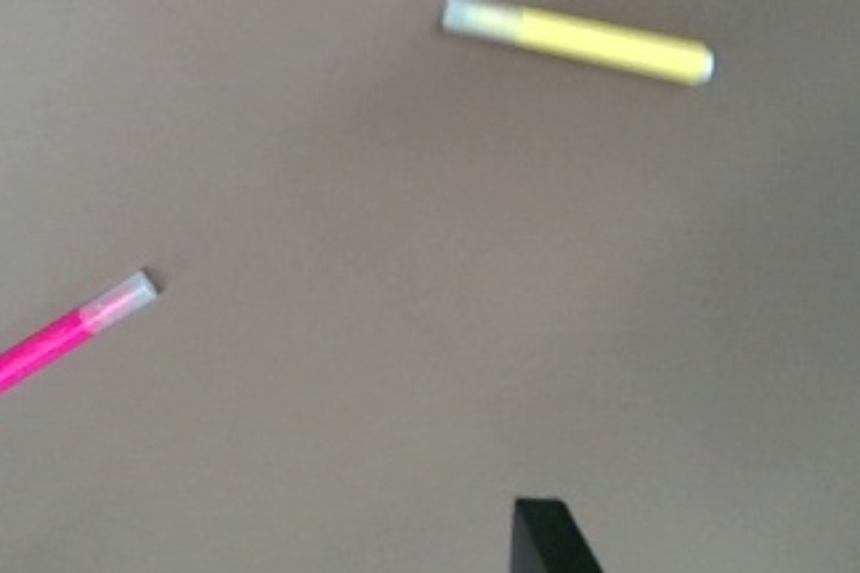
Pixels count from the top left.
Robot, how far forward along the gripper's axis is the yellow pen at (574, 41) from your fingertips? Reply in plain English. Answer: Counting only the direction the gripper points, the yellow pen at (574, 41) is ahead of the jaw tips by 336 millimeters.
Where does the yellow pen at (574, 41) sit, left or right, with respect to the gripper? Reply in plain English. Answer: To bring the tool in line with the yellow pen at (574, 41), nudge it right.
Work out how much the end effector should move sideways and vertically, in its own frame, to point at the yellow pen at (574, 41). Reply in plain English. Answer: Aligning the claw with the yellow pen at (574, 41) in the gripper frame takes 151 millimeters to the right and 73 millimeters up.
